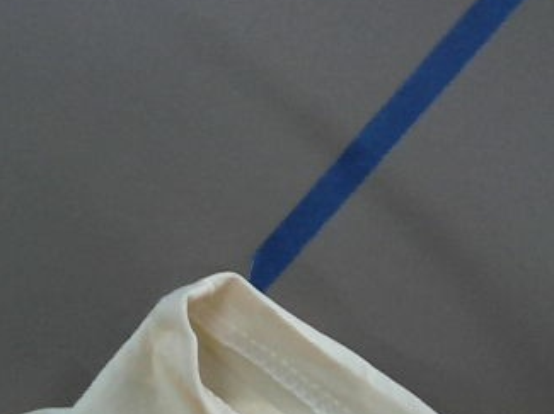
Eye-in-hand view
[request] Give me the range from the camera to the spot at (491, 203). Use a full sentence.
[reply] The spot at (491, 203) has a depth from the camera of 0.230 metres.
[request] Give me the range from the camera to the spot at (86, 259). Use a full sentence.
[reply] The spot at (86, 259) has a depth from the camera of 0.235 metres.
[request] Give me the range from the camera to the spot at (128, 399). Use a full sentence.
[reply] The spot at (128, 399) has a depth from the camera of 0.219 metres.
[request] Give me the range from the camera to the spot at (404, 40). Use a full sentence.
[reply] The spot at (404, 40) has a depth from the camera of 0.228 metres.
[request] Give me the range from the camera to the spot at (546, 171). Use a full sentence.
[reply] The spot at (546, 171) has a depth from the camera of 0.230 metres.
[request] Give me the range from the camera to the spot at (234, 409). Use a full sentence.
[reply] The spot at (234, 409) has a depth from the camera of 0.222 metres.
